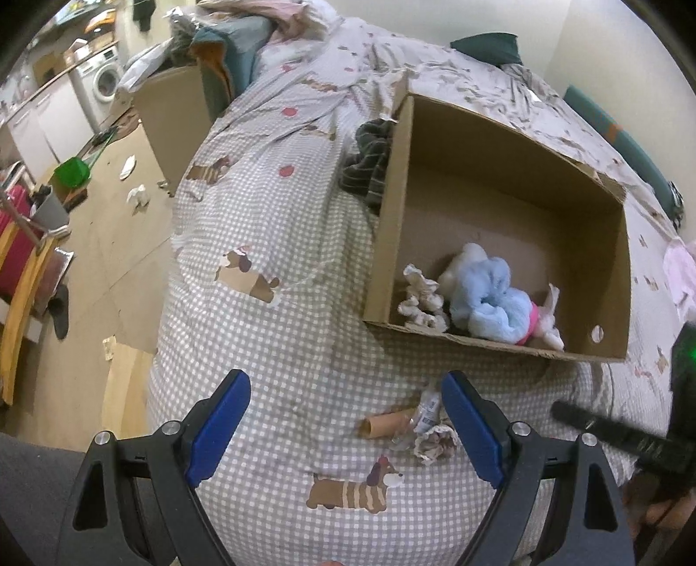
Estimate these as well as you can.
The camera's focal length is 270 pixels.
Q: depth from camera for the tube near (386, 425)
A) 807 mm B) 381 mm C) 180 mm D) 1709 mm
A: C) 180 mm
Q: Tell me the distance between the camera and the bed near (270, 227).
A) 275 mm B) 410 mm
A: A) 275 mm
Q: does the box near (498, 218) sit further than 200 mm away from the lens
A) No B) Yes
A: B) Yes
